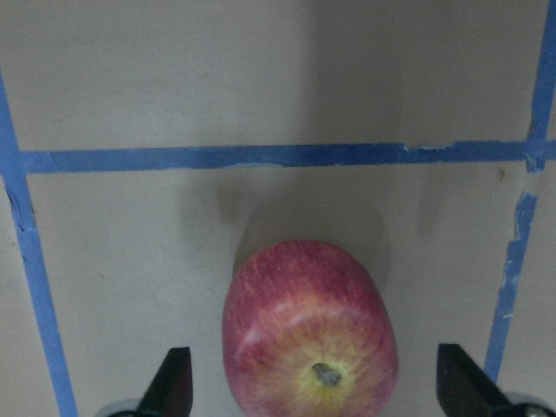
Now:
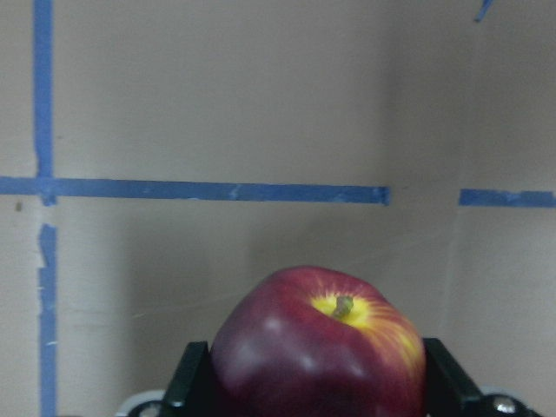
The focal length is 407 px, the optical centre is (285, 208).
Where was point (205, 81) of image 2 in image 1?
out of view
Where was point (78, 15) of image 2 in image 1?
out of view
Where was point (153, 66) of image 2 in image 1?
out of view
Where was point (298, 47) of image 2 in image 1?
out of view
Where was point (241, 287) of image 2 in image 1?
out of view
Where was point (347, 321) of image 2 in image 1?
out of view
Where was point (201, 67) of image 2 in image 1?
out of view
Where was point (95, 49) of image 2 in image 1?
out of view
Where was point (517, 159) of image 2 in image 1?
out of view
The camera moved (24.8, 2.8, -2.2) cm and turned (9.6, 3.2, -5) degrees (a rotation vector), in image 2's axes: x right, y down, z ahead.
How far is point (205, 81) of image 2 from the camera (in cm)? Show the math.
In image 1: out of view, so can't triangulate
Depth ≈ 22.4 cm
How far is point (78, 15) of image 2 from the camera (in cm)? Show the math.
In image 1: out of view, so can't triangulate
Depth ≈ 21.3 cm
